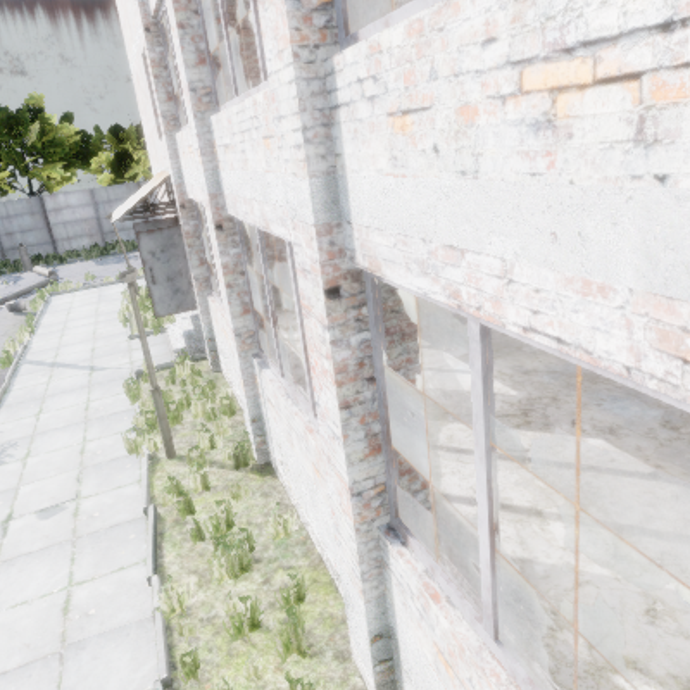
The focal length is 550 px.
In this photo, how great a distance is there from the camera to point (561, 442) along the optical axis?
21.9 feet

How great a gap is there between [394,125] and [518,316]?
47.5 inches

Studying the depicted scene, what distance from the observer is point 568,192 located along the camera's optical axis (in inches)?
71.1

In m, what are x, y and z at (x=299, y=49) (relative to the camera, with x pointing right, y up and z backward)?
(-0.28, 1.81, -3.26)

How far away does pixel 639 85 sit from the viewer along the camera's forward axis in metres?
1.48

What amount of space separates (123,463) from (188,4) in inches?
287

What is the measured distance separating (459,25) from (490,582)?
2.86 metres

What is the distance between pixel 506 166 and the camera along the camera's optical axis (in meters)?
2.05

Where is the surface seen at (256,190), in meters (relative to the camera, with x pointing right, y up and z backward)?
(-0.95, 1.65, -5.74)

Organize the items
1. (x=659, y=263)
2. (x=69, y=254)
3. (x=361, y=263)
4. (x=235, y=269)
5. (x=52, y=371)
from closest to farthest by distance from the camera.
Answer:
1. (x=659, y=263)
2. (x=361, y=263)
3. (x=235, y=269)
4. (x=52, y=371)
5. (x=69, y=254)

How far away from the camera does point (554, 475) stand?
6.12 m

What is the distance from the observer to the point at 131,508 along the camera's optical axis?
8.43 metres

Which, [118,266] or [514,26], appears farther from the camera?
[118,266]

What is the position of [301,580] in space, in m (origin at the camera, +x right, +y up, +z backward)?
(-0.50, -2.60, -6.33)

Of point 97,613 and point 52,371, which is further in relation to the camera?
point 52,371

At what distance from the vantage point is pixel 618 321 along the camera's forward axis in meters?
1.76

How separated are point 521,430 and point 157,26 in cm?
1009

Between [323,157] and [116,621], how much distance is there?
5.81 m

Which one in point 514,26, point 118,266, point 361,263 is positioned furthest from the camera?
point 118,266

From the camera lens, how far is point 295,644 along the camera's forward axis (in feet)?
18.9

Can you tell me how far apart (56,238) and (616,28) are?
37.7 metres

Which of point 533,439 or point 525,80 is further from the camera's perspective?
point 533,439

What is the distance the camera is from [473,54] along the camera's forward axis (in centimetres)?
205
